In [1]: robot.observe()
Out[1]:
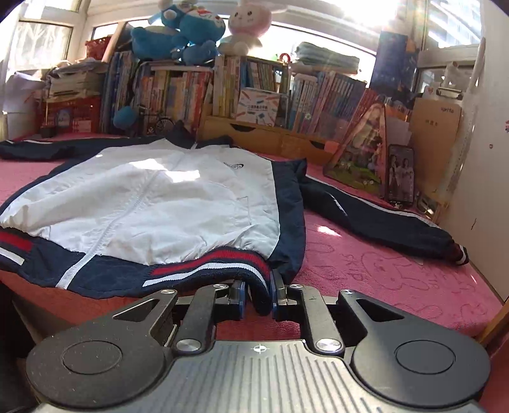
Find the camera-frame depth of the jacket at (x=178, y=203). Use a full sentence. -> The distance from the camera to the jacket at (x=178, y=203) comes out to 11.3 inches.
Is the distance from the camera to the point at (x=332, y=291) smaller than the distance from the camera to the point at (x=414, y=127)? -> Yes.
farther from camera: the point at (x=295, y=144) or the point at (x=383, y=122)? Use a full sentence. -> Seen from the camera, of the point at (x=295, y=144) and the point at (x=383, y=122) the further one is the point at (x=295, y=144).
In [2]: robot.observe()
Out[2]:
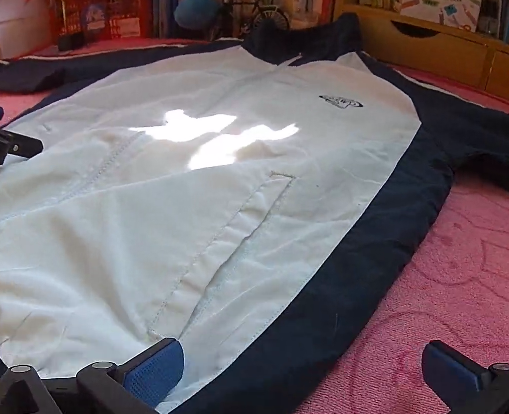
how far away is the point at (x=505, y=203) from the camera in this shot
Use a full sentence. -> Along the camera's viewing axis, the point at (x=505, y=203) is 10.0 inches out.
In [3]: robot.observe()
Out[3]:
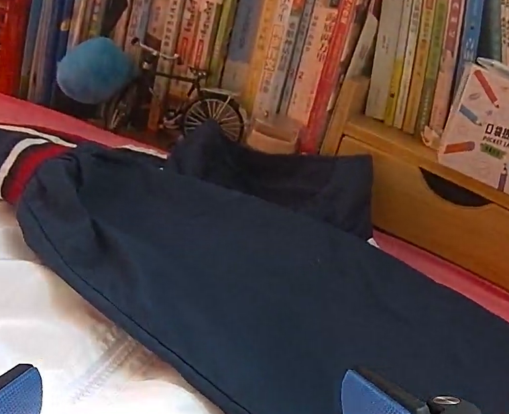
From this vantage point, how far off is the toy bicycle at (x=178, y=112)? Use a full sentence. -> The z-distance from the camera to the toy bicycle at (x=178, y=112) is 20.6 inches.
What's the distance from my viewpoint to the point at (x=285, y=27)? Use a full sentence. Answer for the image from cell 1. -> The point at (x=285, y=27) is at a depth of 25.6 inches.
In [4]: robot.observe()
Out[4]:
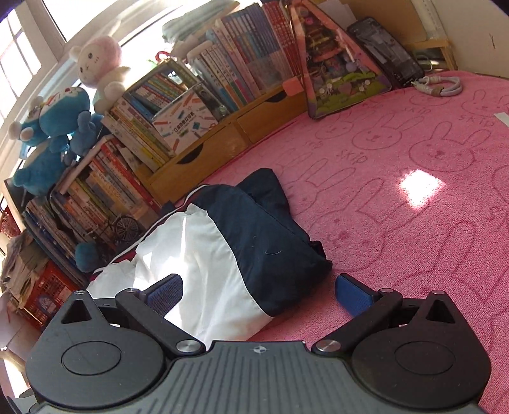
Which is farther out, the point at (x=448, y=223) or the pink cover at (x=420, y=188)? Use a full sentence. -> Out of the point at (x=448, y=223) and the pink cover at (x=420, y=188), the one further from the camera is the pink cover at (x=420, y=188).
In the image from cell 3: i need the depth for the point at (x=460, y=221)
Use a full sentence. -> The depth of the point at (x=460, y=221) is 17.0 inches.
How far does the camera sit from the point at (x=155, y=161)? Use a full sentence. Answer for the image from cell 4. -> The estimated depth of the point at (x=155, y=161) from the camera is 21.2 inches.
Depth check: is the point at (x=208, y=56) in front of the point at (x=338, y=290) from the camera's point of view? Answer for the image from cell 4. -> No.
